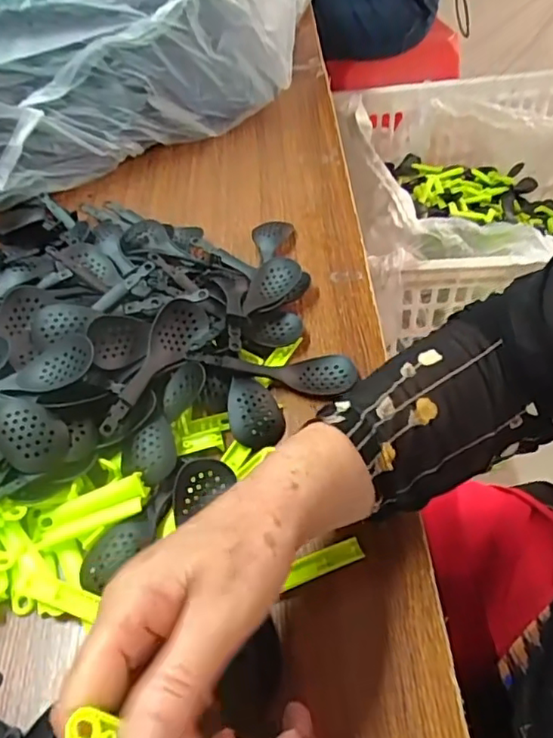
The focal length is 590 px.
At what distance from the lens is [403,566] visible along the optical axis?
0.363 metres

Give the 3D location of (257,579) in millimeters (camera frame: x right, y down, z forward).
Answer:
(-8, 89, 251)

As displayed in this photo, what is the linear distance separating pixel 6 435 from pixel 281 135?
0.496 metres

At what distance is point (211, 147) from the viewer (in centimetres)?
69.3

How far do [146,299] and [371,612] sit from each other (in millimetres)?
281

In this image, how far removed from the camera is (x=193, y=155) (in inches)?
26.80

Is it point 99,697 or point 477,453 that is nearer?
point 99,697

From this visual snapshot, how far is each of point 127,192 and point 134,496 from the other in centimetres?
39.0

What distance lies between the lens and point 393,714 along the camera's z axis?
316 mm

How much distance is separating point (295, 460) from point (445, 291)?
0.776 meters

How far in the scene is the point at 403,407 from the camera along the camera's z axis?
0.340 m

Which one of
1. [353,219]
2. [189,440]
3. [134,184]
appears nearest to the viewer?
[189,440]

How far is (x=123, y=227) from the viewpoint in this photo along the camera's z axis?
0.589 m

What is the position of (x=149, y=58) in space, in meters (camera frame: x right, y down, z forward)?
(-0.128, -0.313, 0.597)

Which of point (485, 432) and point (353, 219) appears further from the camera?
point (353, 219)

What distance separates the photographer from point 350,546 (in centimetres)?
37.1

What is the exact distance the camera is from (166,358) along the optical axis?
1.487 feet

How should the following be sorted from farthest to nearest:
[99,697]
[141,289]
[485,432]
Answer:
[141,289]
[485,432]
[99,697]

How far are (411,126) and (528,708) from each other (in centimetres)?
123.6

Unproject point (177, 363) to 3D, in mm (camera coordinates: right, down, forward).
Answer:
(-75, -4, 450)

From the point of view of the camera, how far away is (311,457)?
1.002 feet

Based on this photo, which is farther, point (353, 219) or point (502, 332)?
point (353, 219)

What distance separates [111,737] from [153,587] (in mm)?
53
